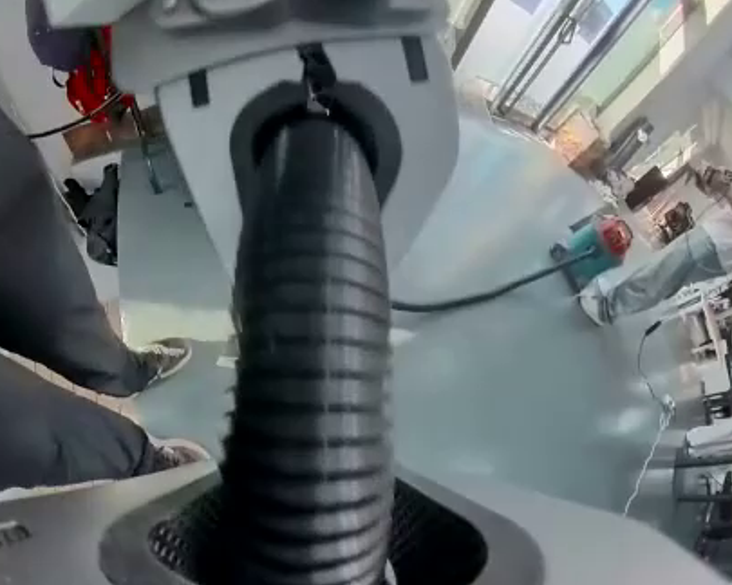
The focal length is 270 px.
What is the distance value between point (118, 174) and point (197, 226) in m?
0.559

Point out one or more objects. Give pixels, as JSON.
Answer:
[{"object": "hose", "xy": [308, 417]}]

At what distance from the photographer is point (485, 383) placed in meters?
1.089

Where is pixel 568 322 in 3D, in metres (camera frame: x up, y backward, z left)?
(-0.145, -1.502, -1.222)

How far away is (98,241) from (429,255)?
1.516m

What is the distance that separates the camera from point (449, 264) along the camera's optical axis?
130.0 cm

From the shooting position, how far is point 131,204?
87.4 cm

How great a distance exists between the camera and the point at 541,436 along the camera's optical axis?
1085 millimetres

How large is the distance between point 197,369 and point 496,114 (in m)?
3.237

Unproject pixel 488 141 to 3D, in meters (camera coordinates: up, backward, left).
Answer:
(1.276, -2.175, -1.054)

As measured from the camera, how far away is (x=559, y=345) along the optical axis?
1.379m

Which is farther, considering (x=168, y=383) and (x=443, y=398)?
(x=443, y=398)

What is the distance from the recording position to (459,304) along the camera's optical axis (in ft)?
4.005

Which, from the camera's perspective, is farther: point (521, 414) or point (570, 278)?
point (570, 278)

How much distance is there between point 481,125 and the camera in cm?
229.3

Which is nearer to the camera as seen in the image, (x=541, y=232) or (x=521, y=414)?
(x=521, y=414)

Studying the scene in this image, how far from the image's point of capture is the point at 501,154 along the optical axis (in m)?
2.151

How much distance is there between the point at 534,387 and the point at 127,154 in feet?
7.342
